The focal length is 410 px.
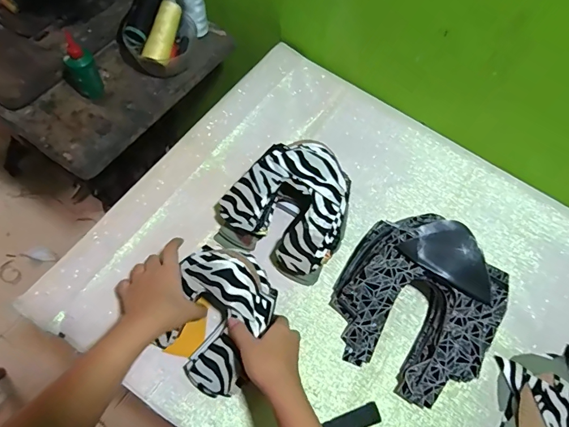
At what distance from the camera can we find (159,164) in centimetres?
64.4

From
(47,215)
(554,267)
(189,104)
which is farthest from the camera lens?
(47,215)

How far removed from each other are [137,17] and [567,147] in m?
0.69

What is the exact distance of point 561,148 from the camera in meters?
0.58

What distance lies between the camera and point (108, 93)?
2.324ft

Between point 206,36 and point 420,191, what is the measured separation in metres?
0.48

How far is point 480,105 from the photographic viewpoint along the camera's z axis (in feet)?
2.01

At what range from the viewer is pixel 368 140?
703mm

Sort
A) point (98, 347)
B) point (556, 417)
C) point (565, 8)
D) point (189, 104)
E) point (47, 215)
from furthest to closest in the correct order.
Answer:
point (47, 215)
point (189, 104)
point (556, 417)
point (565, 8)
point (98, 347)

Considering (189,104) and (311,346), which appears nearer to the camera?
(311,346)

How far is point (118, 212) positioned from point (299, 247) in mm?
275

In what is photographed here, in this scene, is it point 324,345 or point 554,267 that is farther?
point 554,267

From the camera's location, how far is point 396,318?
1.883 ft

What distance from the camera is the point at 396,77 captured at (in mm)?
661

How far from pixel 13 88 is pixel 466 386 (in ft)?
2.74

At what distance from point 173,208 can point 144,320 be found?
0.22m

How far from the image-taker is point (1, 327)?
1233 mm

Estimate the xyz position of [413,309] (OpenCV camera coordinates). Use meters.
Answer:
(0.183, 0.136, 0.581)

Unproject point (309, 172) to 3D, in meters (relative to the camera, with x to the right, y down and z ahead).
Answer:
(0.035, -0.057, 0.570)

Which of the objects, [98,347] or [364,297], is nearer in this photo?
[98,347]

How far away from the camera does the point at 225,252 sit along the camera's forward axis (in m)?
0.52

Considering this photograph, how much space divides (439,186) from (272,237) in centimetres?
28.6

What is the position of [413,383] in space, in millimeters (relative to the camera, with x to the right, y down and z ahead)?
(163, 215, 519)
